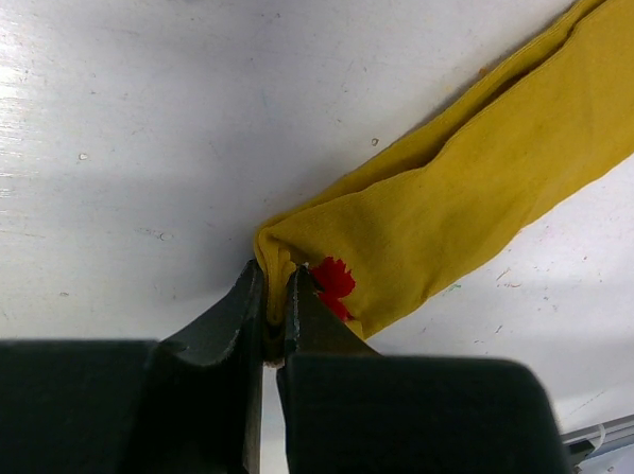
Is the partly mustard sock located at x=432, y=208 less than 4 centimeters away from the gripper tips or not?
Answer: No
